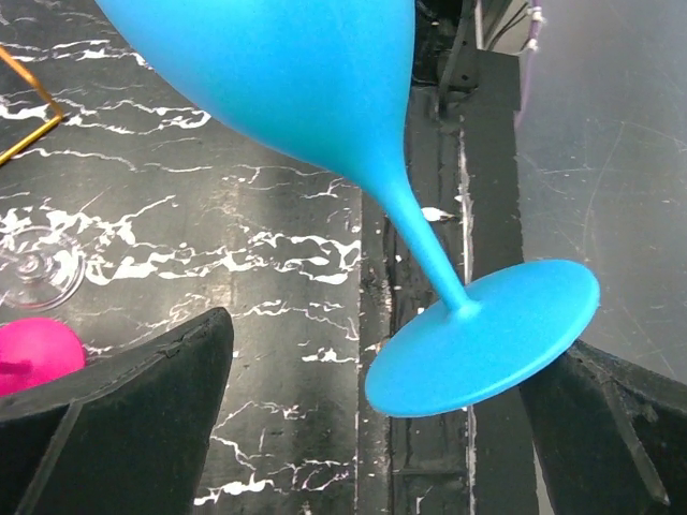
Prompt: Who's farther from the camera here, the spot at pixel (439, 364) or the spot at pixel (256, 315)?
Response: the spot at pixel (256, 315)

Prompt: Can you see whether the spot at pixel (552, 469) or the spot at pixel (271, 346) is farther from the camera?
Response: the spot at pixel (271, 346)

Prompt: Tell me if the spot at pixel (91, 383) is farther away than the spot at pixel (402, 208).
Response: no

Prompt: So how far away from us is the spot at pixel (133, 206) in this picture? (Unit: cm) A rough figure will do.
Response: 39 cm

Prompt: How far is the spot at pixel (439, 364) located from the spot at pixel (256, 315)? (Unit: cm) A rough figure will do.
Response: 28 cm

